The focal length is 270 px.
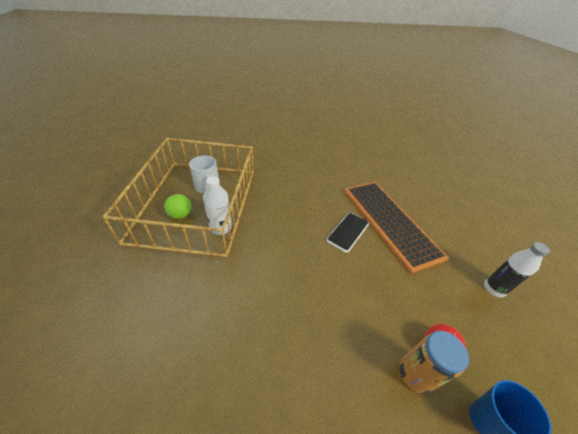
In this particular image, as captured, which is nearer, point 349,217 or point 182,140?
point 349,217

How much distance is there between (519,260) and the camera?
0.62 meters

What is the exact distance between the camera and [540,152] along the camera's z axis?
48.57 inches

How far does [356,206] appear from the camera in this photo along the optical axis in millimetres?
899

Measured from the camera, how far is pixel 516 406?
0.48 meters

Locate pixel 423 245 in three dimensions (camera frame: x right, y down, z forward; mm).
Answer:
(385, 82, 778)

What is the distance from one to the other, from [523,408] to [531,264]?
0.29 meters

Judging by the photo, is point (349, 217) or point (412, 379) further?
point (349, 217)

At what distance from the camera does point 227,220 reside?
676 millimetres

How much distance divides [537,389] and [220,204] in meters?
0.79

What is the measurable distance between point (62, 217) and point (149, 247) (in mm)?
304

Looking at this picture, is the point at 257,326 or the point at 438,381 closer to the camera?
the point at 438,381

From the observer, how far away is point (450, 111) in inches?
59.12

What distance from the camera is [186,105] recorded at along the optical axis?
4.408 feet

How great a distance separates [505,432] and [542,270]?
1.732 ft

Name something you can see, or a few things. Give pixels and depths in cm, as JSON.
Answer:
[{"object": "bottle", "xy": [516, 270], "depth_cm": 62.8}, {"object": "keyboard", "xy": [396, 228], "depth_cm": 82.4}, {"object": "cup", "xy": [511, 409], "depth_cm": 49.1}, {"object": "jar", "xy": [433, 362], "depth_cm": 45.1}]

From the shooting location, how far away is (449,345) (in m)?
0.46

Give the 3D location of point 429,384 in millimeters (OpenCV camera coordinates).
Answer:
(252, 300, 488)
